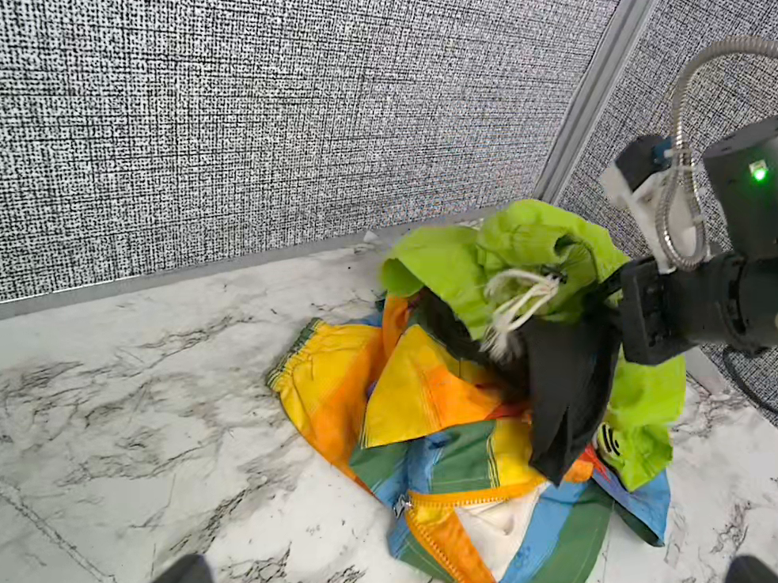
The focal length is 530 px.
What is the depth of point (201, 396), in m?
0.45
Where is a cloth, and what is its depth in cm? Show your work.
Position in the image: (406, 415)
Edges: (296, 340), (589, 570)
Apparent size = √((589 - 296)² + (570 - 340)²) = 372 px
Real size ≈ 31.8 cm
Depth = focal length · real size / apparent size = 530 · 31.8 / 372 = 45.3 cm
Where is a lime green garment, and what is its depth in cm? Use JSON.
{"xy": [448, 260], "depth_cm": 50.7}
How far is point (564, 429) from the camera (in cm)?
41.8
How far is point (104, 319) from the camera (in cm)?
46.4
